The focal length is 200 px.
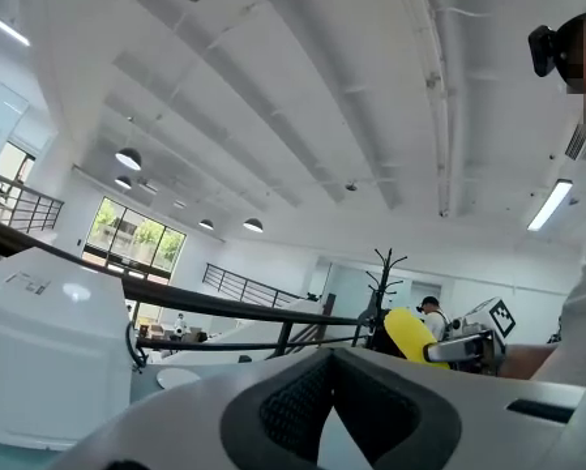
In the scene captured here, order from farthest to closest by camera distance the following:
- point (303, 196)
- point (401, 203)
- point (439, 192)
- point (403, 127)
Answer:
point (303, 196), point (401, 203), point (439, 192), point (403, 127)

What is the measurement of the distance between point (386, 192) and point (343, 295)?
10.681 feet

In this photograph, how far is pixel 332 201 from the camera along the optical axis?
200.58 inches

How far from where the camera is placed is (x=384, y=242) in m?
4.142

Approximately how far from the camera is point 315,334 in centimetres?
395.4

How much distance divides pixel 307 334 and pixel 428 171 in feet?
12.794

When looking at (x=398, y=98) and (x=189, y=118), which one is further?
(x=189, y=118)

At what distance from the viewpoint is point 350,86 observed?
7.241ft

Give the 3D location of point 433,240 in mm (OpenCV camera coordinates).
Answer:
(2912, 74, 3458)

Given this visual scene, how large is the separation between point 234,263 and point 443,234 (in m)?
6.042

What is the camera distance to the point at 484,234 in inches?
111.37

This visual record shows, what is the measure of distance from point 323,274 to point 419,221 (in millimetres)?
3191

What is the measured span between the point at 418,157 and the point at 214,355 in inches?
165.78

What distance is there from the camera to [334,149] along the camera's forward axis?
349.6cm

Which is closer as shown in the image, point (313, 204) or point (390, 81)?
point (390, 81)

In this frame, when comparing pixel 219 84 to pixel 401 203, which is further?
pixel 401 203

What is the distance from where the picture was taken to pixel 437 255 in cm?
330.1

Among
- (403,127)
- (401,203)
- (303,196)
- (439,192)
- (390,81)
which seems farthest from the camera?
(303,196)

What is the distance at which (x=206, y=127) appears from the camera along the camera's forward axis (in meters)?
3.850

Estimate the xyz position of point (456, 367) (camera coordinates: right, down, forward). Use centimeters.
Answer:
(22.9, 19.1, 18.6)

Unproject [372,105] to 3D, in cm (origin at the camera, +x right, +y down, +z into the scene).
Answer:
(100.7, -180.4, 231.3)

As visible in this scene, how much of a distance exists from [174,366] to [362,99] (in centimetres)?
316.5

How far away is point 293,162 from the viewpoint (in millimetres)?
4309
